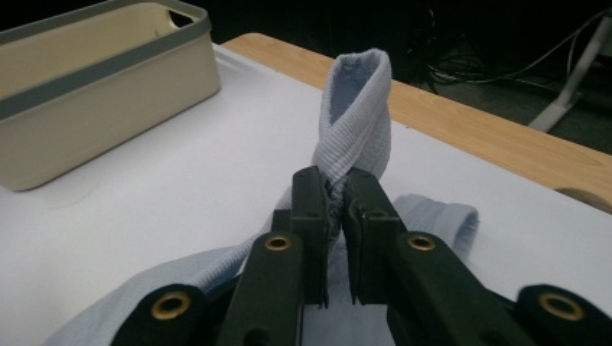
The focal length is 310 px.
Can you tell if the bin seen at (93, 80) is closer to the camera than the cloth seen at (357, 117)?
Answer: Nope.
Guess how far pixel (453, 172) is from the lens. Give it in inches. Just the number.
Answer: 10.4
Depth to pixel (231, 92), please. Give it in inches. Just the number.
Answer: 15.5
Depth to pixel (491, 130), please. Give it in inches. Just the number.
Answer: 12.9
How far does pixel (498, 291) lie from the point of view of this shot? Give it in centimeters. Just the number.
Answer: 19.2
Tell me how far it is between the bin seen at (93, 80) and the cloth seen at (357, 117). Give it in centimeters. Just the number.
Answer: 28.4
